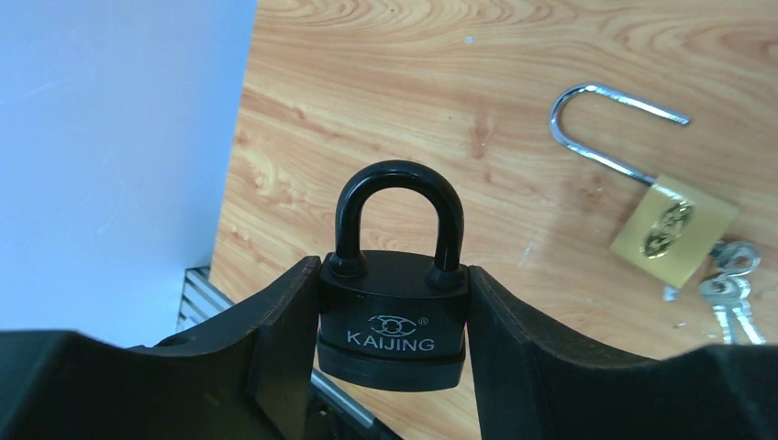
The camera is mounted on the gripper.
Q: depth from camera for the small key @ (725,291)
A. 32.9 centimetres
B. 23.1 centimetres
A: B.
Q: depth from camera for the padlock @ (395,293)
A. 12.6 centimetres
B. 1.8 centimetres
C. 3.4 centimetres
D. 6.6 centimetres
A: A.
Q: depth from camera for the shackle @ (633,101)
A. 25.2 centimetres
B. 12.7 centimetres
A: A.
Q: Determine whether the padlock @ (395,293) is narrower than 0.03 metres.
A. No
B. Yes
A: A.
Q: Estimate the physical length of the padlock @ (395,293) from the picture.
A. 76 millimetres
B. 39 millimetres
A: A.
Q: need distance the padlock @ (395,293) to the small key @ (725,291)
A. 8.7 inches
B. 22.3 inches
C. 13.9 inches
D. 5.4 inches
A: A.
